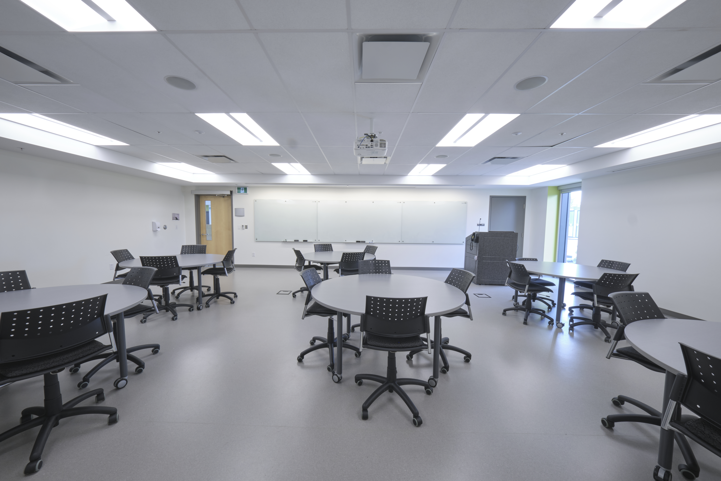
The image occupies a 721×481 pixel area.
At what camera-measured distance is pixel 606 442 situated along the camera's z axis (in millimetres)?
1834

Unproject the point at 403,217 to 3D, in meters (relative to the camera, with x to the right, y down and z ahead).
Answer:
(1.39, -0.75, 8.06)

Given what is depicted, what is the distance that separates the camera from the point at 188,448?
1.73 meters

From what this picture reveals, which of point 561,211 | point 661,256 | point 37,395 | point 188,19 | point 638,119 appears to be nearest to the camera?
point 188,19

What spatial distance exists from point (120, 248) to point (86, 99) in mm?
4409

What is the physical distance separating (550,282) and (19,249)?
886 cm

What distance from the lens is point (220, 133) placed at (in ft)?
12.8

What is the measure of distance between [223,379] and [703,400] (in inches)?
133

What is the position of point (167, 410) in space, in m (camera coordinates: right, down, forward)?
(-1.59, 1.40, 2.07)

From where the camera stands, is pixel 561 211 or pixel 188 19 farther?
pixel 561 211

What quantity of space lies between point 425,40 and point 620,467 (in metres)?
3.29

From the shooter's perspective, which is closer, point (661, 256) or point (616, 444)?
point (616, 444)

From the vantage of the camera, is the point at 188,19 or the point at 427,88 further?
the point at 427,88

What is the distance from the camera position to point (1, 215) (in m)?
4.02

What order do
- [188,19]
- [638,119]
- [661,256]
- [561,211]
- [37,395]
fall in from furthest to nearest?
[561,211], [661,256], [638,119], [37,395], [188,19]

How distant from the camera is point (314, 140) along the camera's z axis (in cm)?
418

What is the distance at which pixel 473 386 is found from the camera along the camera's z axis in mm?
2432

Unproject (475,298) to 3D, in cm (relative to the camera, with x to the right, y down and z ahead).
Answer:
(245, 124, 534)

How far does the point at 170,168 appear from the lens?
6.46 metres

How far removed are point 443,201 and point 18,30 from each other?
8.06 meters

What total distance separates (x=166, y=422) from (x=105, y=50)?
3009 mm

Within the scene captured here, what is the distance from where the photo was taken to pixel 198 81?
2461mm

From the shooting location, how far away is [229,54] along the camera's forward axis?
2.07 metres
